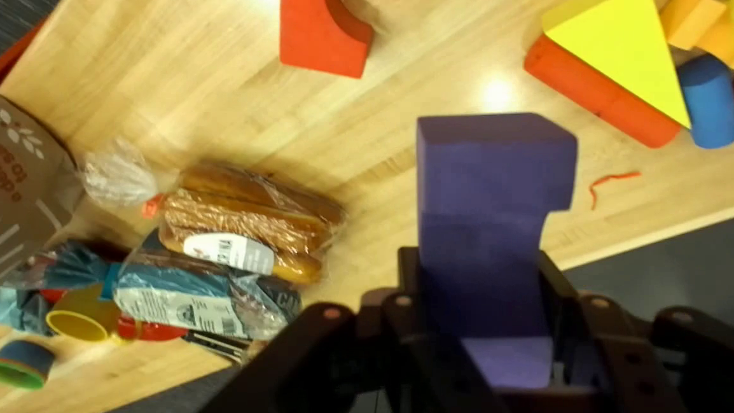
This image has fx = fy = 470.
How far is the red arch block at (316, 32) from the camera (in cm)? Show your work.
Physical size ~ 7.6 cm
Endpoints: (280, 26), (371, 43)
Size in the image = sqrt((371 - 280)**2 + (43 - 26)**2) = 93 px
Distance = focal length * physical size / size in the image = 470 * 7.6 / 93 = 38.4 cm
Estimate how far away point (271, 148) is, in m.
0.530
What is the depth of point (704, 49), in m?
0.353
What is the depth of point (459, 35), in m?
0.414
